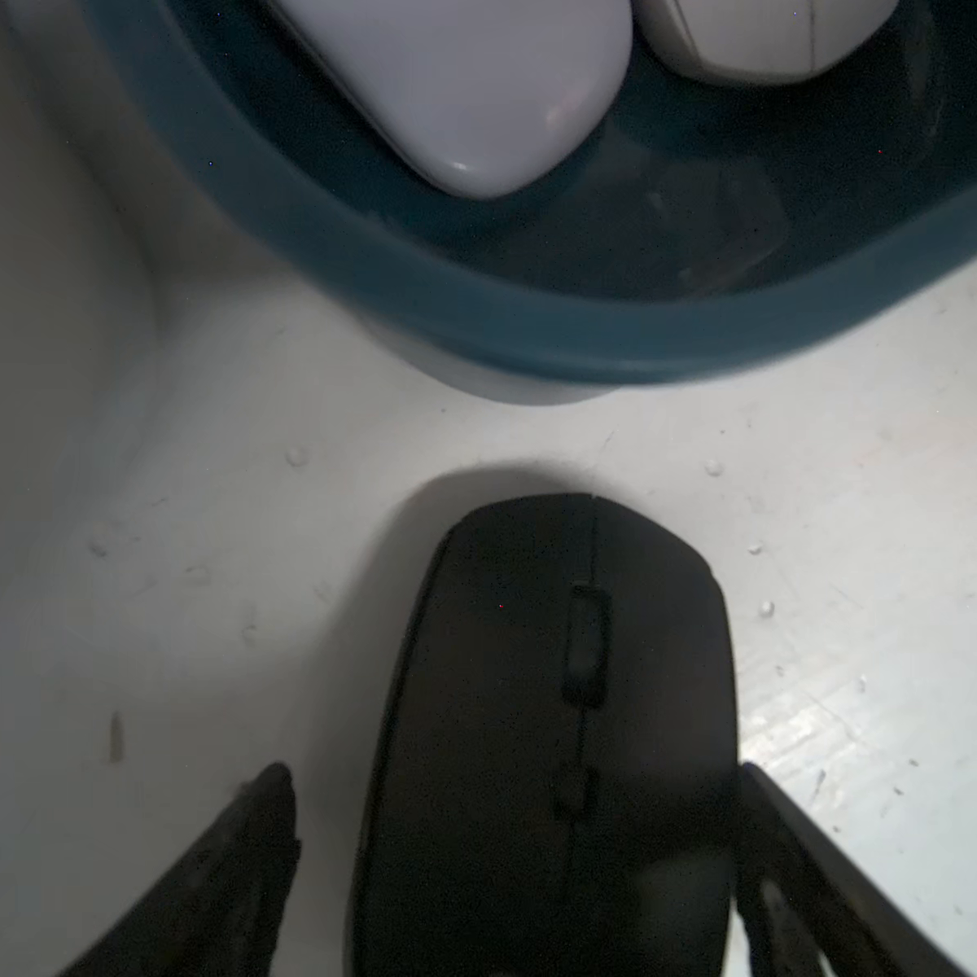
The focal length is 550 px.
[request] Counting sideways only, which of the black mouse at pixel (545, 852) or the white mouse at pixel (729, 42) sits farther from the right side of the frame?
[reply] the black mouse
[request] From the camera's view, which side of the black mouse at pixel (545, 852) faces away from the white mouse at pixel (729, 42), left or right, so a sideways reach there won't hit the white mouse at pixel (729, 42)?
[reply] left
